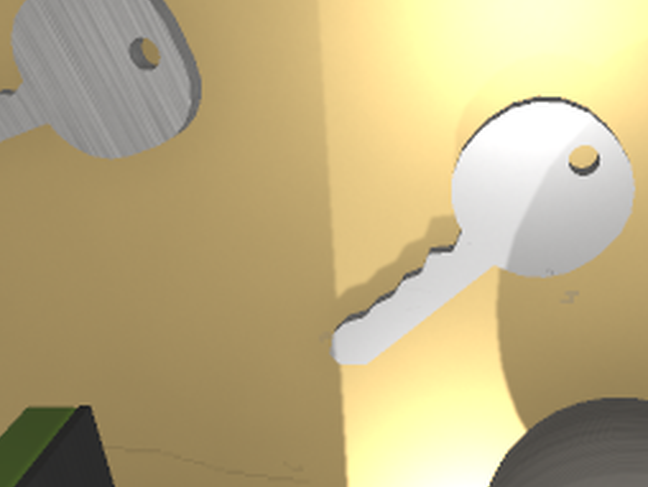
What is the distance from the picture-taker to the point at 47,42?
0.343ft

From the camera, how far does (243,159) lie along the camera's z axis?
108 mm

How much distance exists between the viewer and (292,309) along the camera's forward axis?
0.116 metres

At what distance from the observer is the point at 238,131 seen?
0.107 metres

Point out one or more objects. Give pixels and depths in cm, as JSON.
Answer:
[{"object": "key", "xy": [508, 215], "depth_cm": 9.8}]

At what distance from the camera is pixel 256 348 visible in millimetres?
120

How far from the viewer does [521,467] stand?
0.299ft

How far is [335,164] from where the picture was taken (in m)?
0.105

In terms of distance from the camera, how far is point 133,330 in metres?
0.124
